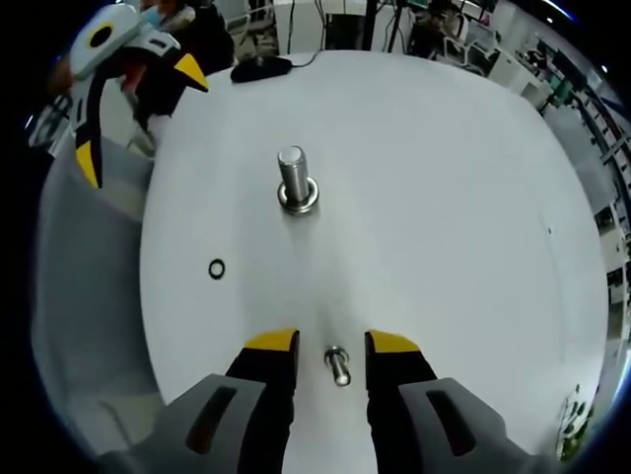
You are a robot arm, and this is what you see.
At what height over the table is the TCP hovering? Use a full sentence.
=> The tool tip's height over the table is 36 mm.
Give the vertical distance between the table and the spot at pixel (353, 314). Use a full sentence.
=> Measured up from the table, the spot at pixel (353, 314) is at 0 mm.
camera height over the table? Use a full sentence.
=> The lens's height over the table is 174 mm.
